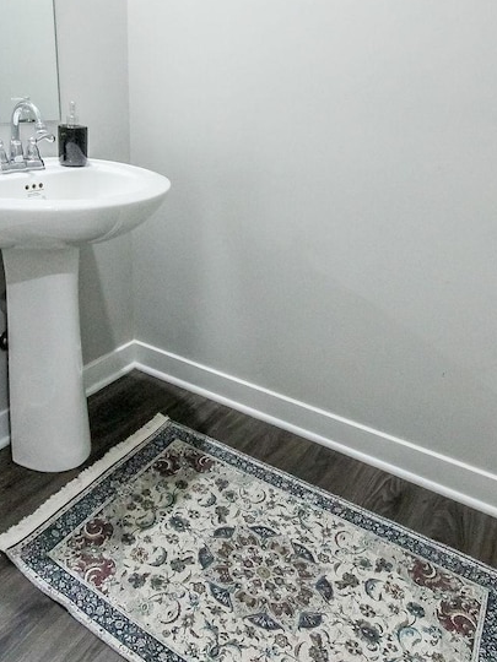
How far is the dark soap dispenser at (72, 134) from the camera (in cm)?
150.1
